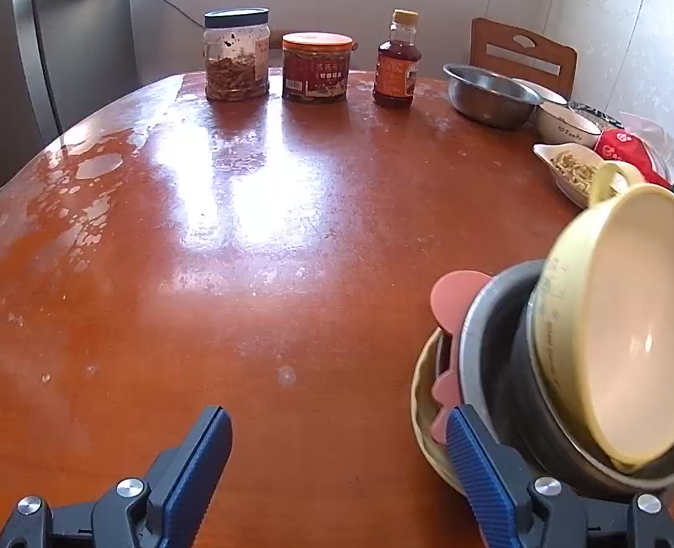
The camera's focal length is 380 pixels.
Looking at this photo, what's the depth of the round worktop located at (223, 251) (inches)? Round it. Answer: The depth is 11 inches.
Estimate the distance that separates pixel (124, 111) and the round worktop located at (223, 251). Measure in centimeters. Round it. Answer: 41 centimeters or so.
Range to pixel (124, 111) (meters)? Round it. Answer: About 0.49 meters.
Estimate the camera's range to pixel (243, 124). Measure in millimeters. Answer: 443 millimeters from the camera.
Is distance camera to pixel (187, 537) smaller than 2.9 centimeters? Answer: No
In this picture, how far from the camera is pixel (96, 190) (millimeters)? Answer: Around 331 millimeters.
